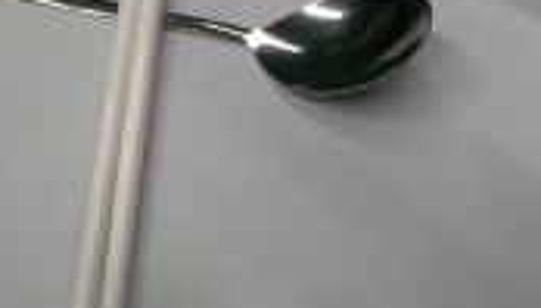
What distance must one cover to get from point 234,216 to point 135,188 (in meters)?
0.03

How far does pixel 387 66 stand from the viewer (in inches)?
6.40

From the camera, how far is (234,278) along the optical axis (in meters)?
0.15

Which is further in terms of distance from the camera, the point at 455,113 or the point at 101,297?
the point at 455,113

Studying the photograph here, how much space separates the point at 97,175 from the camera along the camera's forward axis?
17.0 centimetres

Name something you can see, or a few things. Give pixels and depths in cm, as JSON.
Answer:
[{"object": "spoon", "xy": [340, 38], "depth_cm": 17.1}]

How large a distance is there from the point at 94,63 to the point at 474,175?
0.356 ft

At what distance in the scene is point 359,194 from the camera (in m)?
0.16

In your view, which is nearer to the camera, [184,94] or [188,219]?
[188,219]

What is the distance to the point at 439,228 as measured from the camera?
0.15 m

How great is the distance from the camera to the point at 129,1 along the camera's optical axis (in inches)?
8.10

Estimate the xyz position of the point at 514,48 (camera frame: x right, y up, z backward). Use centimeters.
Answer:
(6.5, 2.9, -18.2)

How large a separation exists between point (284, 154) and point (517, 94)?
0.199ft

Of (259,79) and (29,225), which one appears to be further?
(259,79)

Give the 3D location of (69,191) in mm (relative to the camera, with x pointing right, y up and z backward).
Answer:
(-50, -9, -169)

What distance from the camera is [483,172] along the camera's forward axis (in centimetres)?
16.1

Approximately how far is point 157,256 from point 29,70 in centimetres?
7.7

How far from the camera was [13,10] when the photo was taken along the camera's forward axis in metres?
0.21
